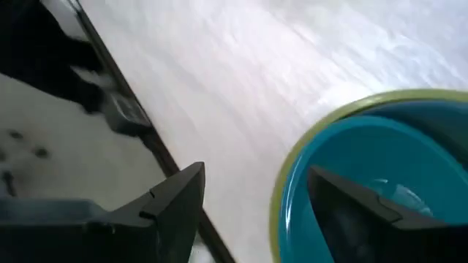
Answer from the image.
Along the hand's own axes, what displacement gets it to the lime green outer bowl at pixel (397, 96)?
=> 106 millimeters to the right; 21 millimeters up; 70 millimeters forward
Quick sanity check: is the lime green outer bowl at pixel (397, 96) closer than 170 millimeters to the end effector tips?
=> yes
